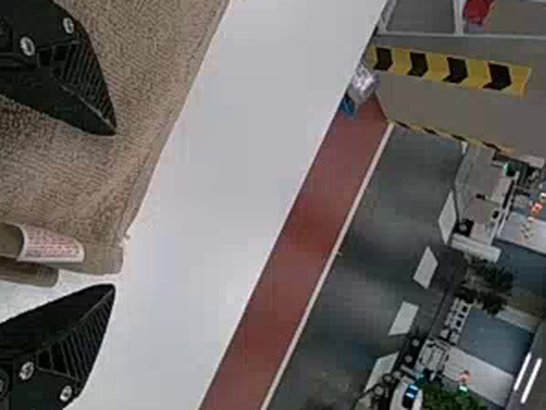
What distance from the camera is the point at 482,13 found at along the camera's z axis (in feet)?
5.77

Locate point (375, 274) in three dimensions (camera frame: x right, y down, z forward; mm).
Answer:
(1075, 733, 4215)

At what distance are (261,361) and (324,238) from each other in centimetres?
91.4

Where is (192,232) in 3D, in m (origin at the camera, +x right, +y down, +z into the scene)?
(-0.057, 0.019, 0.279)

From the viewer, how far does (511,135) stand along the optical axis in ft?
7.39

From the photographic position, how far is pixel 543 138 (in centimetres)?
215.1

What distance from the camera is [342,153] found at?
8.251 ft

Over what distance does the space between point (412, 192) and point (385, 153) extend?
4.282 ft

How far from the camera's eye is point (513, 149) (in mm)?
2414

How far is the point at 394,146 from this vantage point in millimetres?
3268

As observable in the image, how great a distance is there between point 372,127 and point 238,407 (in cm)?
205.8

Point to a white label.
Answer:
(54, 245)

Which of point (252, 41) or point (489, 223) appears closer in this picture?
point (252, 41)

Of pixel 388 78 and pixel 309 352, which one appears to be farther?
pixel 309 352

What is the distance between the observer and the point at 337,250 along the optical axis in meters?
3.04

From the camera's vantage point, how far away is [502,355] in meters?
12.53

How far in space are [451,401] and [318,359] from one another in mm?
5828
